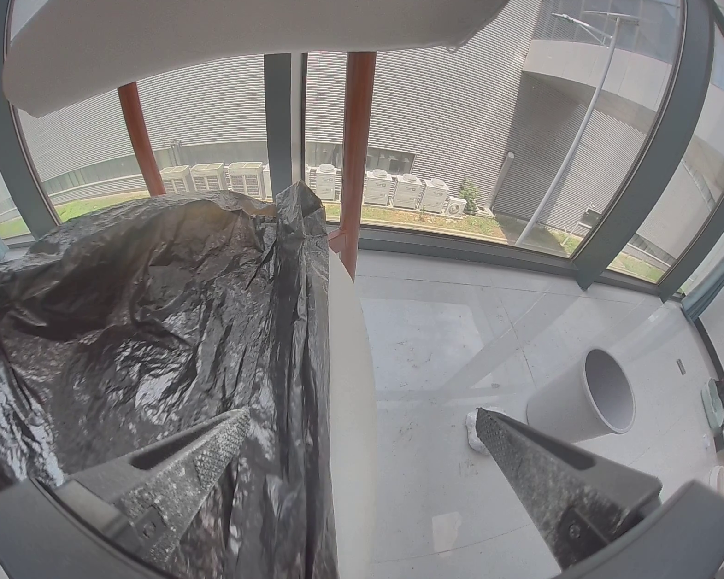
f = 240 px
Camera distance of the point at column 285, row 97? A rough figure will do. 0.49 metres.
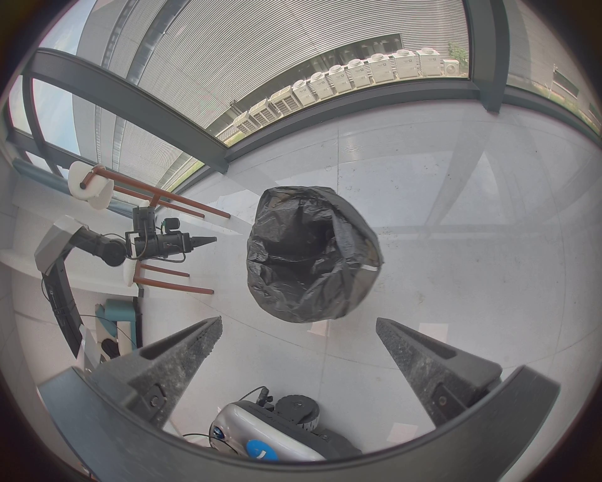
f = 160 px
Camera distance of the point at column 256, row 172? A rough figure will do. 0.81 metres.
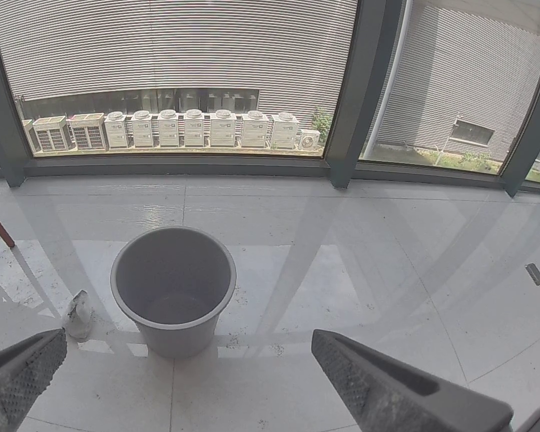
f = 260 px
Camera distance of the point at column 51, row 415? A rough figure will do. 0.34 metres.
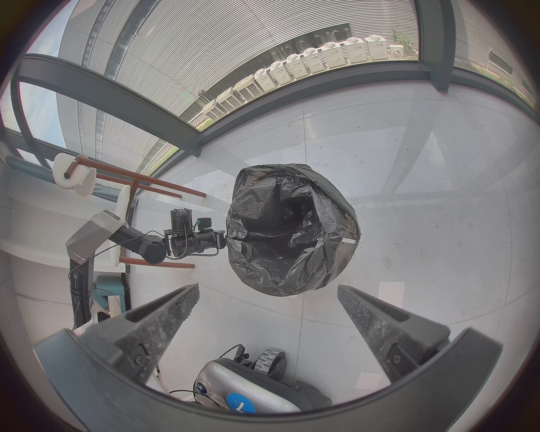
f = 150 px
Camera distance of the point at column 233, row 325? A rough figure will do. 0.56 metres.
